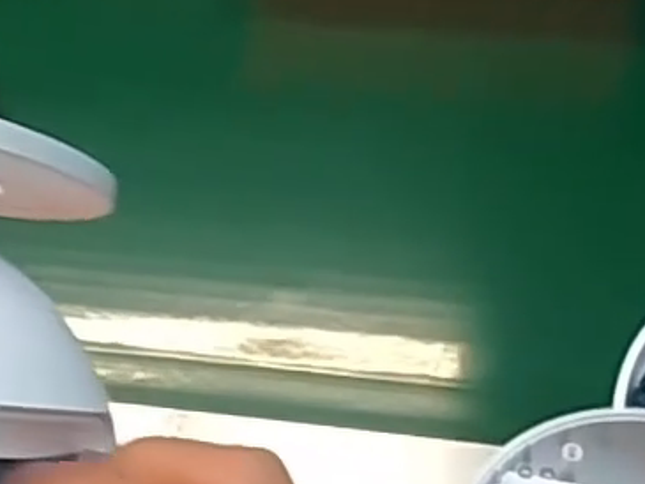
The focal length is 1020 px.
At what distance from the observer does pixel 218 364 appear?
0.470 meters

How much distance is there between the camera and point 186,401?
0.455 m

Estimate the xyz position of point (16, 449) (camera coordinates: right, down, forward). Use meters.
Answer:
(-0.056, 0.038, 0.185)

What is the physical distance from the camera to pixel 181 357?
471mm

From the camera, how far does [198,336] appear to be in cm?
48.1

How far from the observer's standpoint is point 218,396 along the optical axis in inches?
18.10

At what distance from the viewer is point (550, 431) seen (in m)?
0.324

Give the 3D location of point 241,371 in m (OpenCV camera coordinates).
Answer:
(-0.037, 0.060, 0.468)

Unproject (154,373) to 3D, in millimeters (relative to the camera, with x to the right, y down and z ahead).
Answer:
(-77, 60, 464)

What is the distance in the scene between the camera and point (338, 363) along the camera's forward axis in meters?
0.469

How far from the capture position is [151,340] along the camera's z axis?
0.476 m

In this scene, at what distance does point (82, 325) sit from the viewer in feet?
1.592
